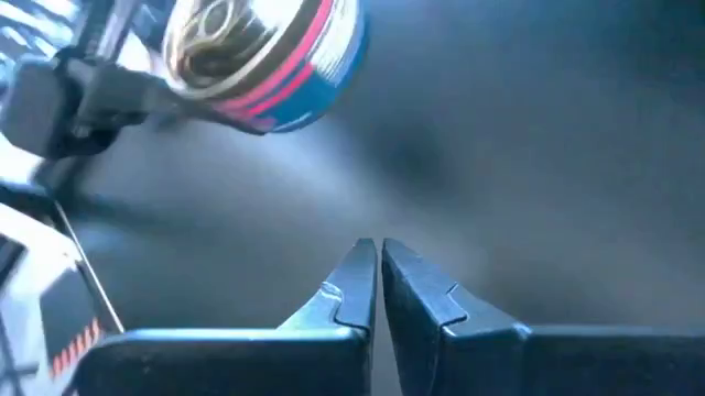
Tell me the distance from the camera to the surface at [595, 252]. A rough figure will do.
roughly 8in

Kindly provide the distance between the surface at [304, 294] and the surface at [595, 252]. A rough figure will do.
roughly 8in

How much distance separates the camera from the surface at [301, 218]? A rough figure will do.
roughly 12in

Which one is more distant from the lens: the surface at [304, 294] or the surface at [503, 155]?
the surface at [304, 294]

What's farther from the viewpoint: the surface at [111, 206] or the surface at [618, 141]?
the surface at [111, 206]

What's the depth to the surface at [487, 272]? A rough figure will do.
roughly 9in

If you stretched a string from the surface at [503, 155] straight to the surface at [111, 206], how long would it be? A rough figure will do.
roughly 18in

